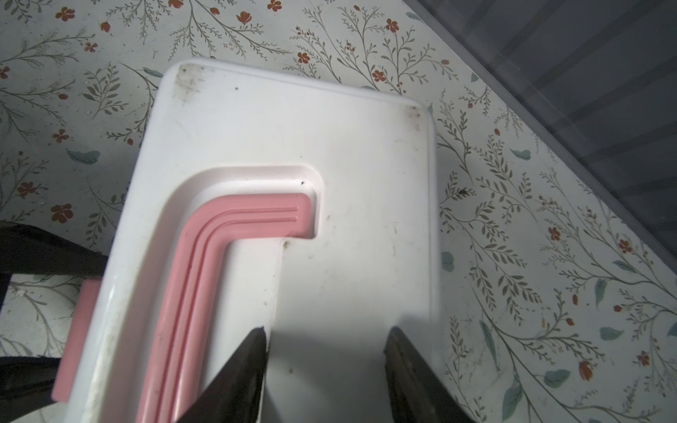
(1) camera to the spot at (372,146) distance pls
Solution: 113 mm
(2) nearer the camera? the spot at (577,68) or the spot at (54,329)
Solution: the spot at (54,329)
(3) Estimate the distance from the camera to the spot at (588,97).
Solution: 274 mm
(4) Depth reading at the spot at (248,157)?
Solution: 104 mm
(5) Compare the depth of the spot at (356,310) and the spot at (97,33); which is closer to the camera?
Solution: the spot at (356,310)
